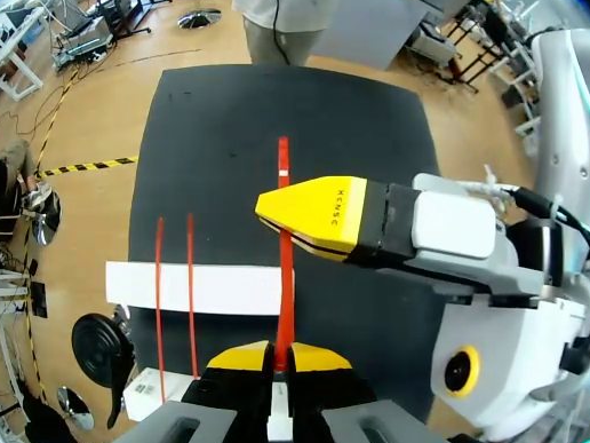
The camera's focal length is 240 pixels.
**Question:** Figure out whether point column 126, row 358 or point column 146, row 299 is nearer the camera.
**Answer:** Point column 146, row 299

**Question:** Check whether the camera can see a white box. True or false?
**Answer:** True

